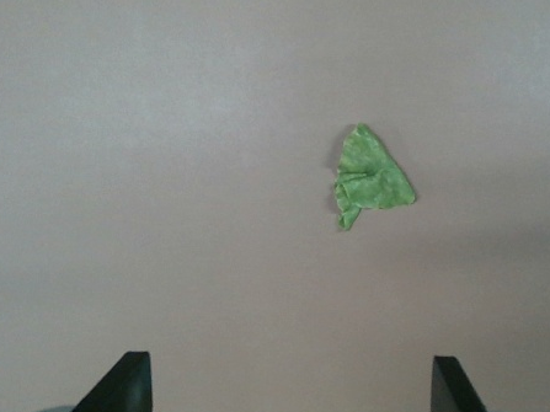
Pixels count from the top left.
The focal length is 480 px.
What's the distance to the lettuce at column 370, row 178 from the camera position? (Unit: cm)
~57.6 centimeters.
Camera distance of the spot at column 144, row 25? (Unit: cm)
~59.4 centimeters.
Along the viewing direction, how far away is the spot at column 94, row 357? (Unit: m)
~0.676 meters.
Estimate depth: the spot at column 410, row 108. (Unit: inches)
~22.5 inches.
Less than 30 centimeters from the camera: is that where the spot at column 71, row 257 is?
No.
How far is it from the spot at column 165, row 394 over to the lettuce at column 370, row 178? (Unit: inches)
~16.0 inches.
